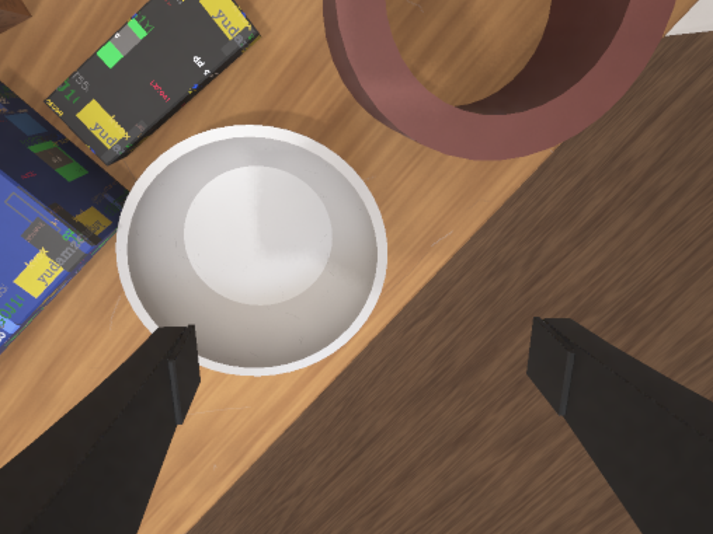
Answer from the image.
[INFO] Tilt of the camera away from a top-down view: 24°
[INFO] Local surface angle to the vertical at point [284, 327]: 38°
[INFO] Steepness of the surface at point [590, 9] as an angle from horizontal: 90°
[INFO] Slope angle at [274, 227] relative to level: 0°
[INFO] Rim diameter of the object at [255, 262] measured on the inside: 9 cm
